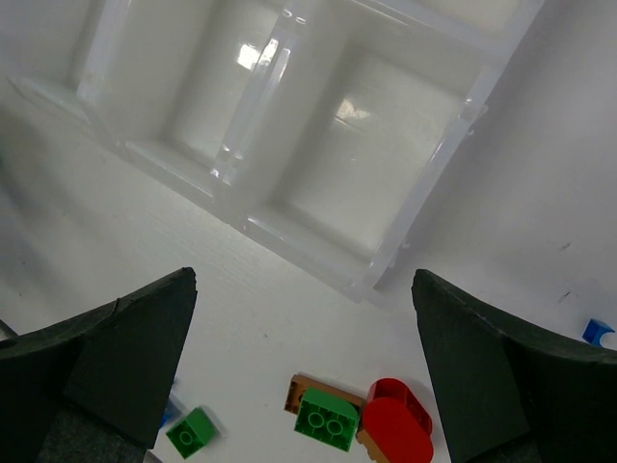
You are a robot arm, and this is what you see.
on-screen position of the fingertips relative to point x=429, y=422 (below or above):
above
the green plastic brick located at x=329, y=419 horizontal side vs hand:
right
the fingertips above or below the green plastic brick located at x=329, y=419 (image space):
above
